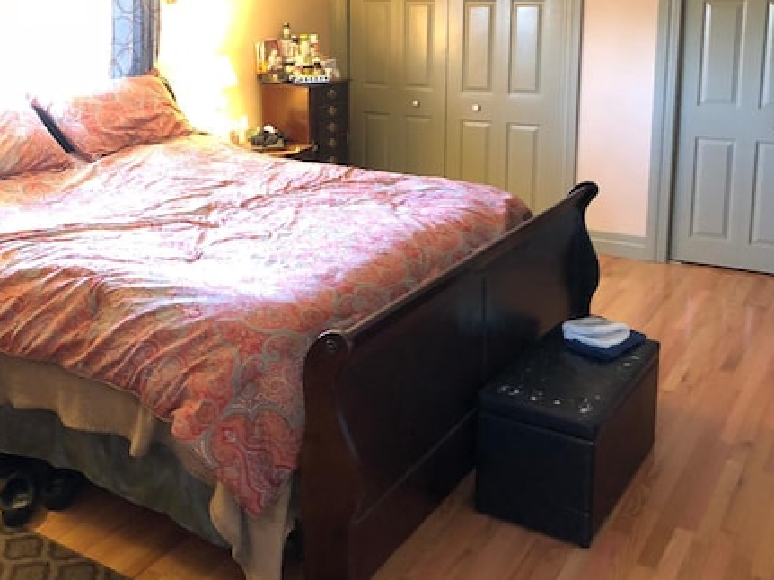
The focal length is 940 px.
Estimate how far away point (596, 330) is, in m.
3.078
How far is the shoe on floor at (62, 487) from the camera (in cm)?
289.6
